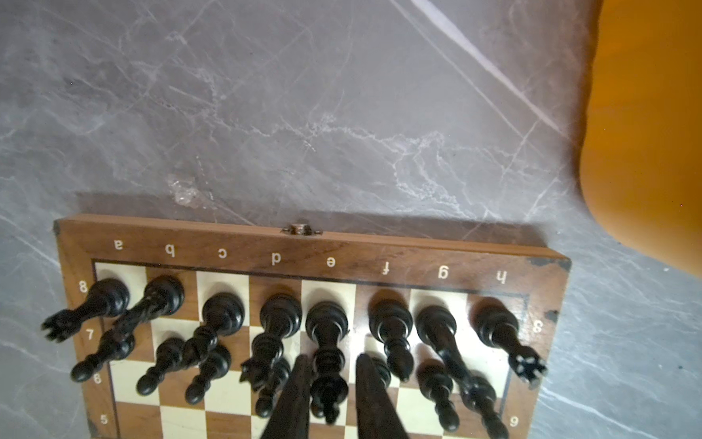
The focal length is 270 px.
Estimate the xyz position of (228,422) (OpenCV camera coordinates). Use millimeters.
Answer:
(-68, 104, 141)

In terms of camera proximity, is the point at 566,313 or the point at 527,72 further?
the point at 566,313

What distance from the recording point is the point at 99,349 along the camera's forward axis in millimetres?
118

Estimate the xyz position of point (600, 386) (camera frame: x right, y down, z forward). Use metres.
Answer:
(0.134, 0.085, 0.154)

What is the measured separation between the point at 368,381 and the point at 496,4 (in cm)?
14.4

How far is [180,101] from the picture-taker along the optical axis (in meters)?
0.12

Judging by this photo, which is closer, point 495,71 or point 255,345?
point 255,345

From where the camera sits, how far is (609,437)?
0.530 feet

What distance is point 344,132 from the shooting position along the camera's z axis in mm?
124

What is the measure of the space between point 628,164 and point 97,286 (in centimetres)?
22.0

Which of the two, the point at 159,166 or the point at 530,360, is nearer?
the point at 530,360

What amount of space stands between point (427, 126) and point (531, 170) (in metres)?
0.05

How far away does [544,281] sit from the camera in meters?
0.12

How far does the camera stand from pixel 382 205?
13.2 cm

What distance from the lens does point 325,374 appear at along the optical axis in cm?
9.3

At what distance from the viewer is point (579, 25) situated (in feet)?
0.38

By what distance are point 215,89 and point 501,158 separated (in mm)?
136
